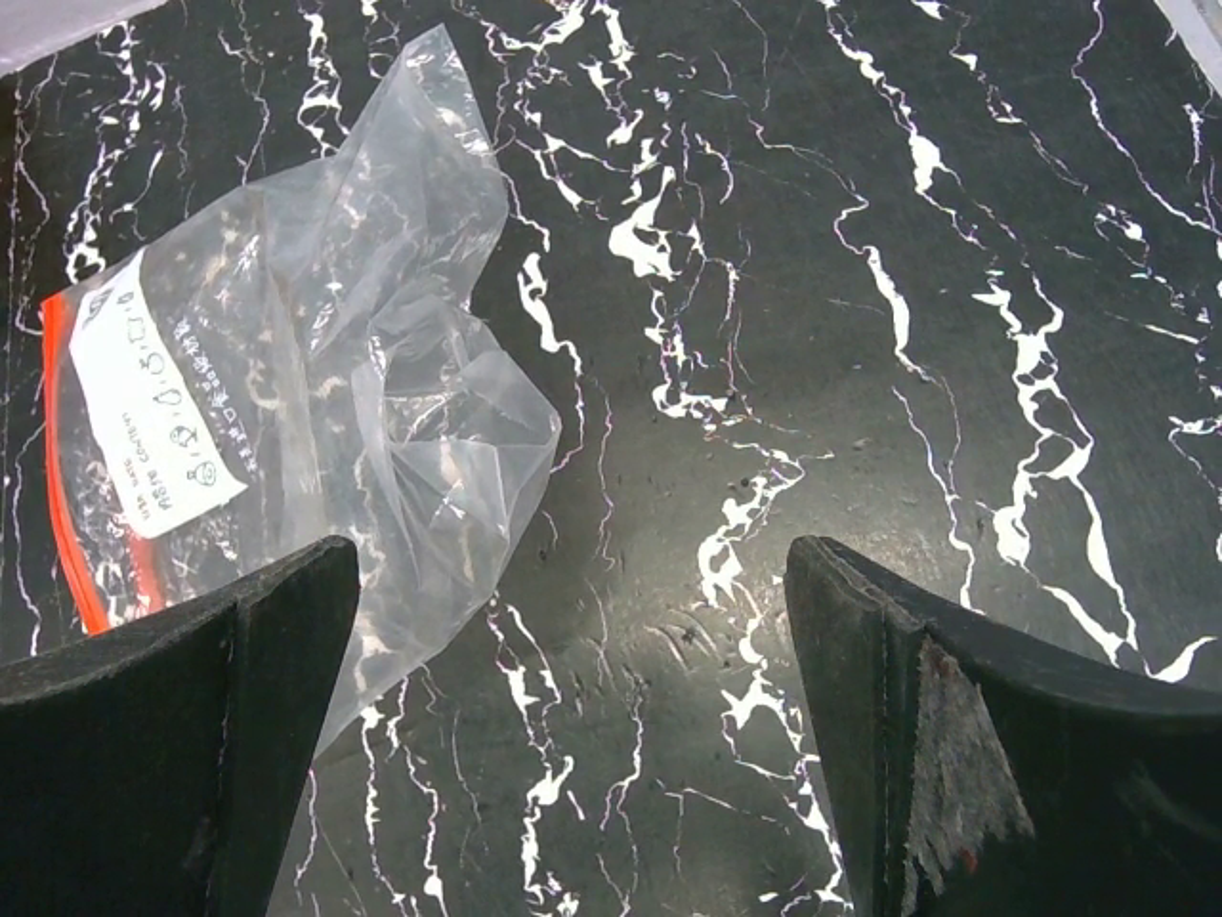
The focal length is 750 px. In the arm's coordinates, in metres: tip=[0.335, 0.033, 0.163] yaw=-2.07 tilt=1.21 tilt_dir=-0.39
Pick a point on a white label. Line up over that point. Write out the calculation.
White label: pixel (167, 469)
Spot straight below the gripper: (687, 626)
Gap right in the image ≈ -0.205 m
Gap up in the image ≈ 0.065 m
Image right, in the arm's axes = (cos(yaw), sin(yaw)) = (cos(-2.07), sin(-2.07)) = (-0.479, -0.878)
Image up, in the arm's axes = (-sin(yaw), cos(yaw)) = (0.878, -0.479)
Move = gap right × image right + gap up × image up = -0.205 × (-0.479, -0.878) + 0.065 × (0.878, -0.479) = (0.155, 0.149) m
Target = tip + move = (0.335, 0.033) + (0.155, 0.149) = (0.490, 0.182) m
Distance to move = √(0.155² + 0.149²) = 0.215 m
Lined up to begin with (within 0.02 m)? 0.215 ≥ 0.02, so no
